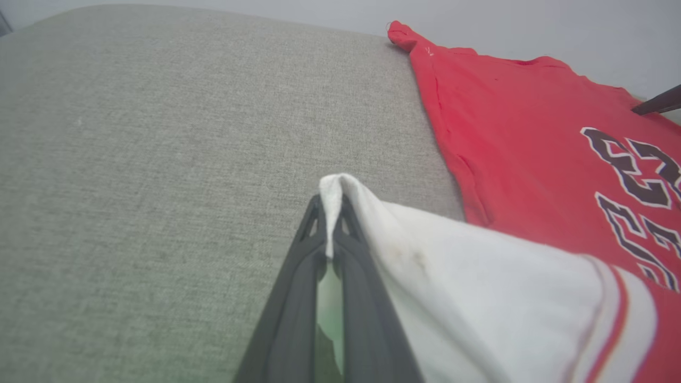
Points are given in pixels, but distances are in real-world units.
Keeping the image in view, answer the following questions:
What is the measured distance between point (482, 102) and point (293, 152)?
168 mm

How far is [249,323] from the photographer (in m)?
0.096

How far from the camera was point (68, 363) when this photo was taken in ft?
0.267

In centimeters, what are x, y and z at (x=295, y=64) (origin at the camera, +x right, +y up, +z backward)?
(-3.6, 10.0, -21.7)

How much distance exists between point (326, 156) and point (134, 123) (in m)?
0.114

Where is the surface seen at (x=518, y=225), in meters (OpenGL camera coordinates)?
(0.096, -0.022, -0.136)

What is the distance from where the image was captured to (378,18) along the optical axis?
45.6 cm

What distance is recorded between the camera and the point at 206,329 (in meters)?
0.093

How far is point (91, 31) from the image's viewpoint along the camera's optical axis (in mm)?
227

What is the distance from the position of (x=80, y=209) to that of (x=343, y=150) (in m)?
0.131

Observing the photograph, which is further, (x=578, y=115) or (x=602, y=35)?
(x=602, y=35)

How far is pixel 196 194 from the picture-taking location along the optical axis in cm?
12.4

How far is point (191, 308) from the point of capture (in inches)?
3.79

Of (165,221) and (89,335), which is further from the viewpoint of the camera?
(165,221)

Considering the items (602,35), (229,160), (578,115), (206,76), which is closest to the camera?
(229,160)

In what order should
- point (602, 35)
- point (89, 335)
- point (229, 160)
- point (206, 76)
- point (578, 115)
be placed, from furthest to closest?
point (602, 35)
point (578, 115)
point (206, 76)
point (229, 160)
point (89, 335)

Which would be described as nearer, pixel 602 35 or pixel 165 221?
pixel 165 221

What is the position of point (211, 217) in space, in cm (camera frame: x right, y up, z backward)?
(-5.8, -1.6, -11.8)

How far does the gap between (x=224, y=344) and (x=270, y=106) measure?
0.138m

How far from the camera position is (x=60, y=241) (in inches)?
4.05

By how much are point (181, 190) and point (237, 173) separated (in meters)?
0.027

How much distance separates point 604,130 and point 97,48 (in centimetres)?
44.1

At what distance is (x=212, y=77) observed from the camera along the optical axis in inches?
7.37
